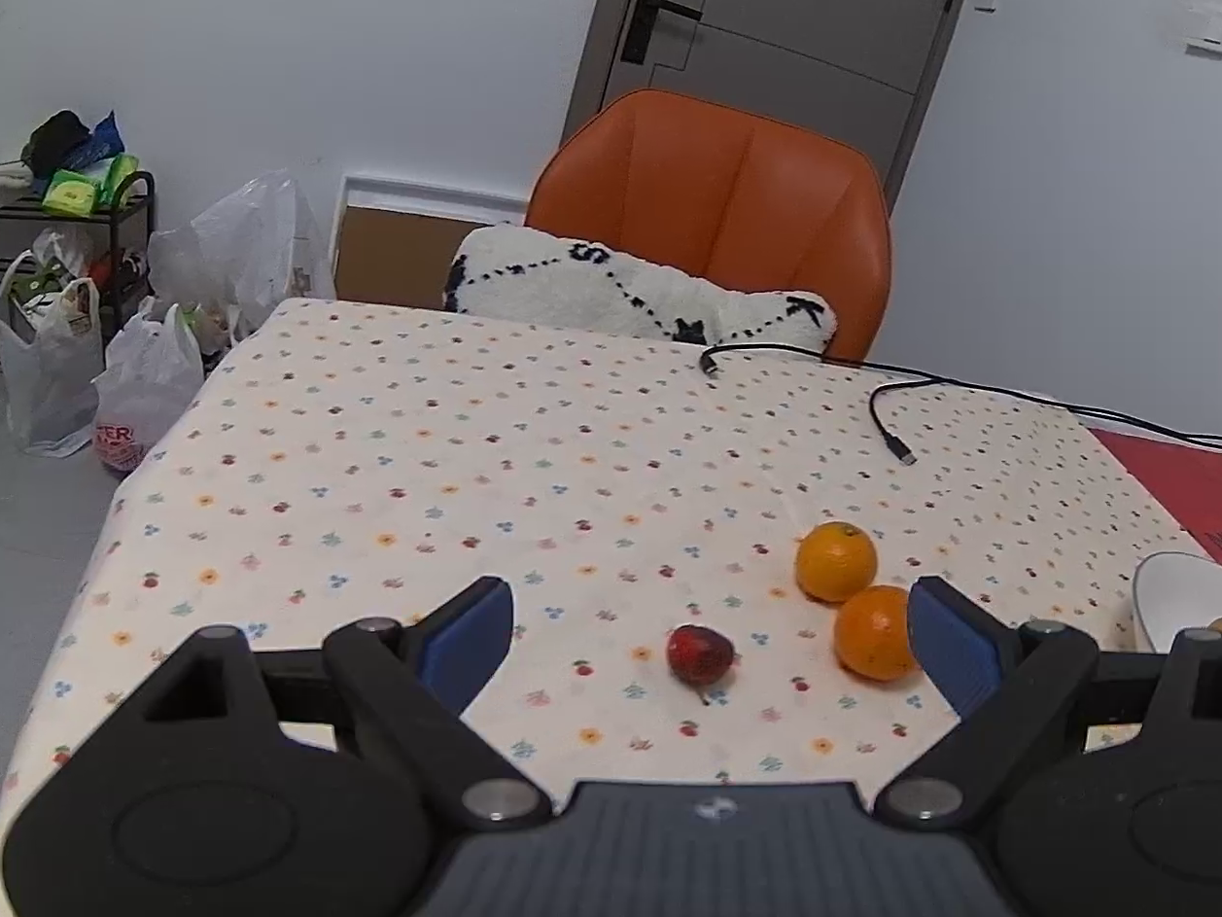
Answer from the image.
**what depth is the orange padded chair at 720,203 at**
The orange padded chair at 720,203 is at a depth of 96.6 cm.

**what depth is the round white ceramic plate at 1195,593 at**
The round white ceramic plate at 1195,593 is at a depth of 38.9 cm.

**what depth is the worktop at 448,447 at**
The worktop at 448,447 is at a depth of 36.0 cm.

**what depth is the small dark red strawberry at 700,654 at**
The small dark red strawberry at 700,654 is at a depth of 26.2 cm.

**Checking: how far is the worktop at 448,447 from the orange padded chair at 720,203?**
The straight-line distance between the worktop at 448,447 and the orange padded chair at 720,203 is 69.5 cm.

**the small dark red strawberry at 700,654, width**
The real-world width of the small dark red strawberry at 700,654 is close to 2.8 cm.

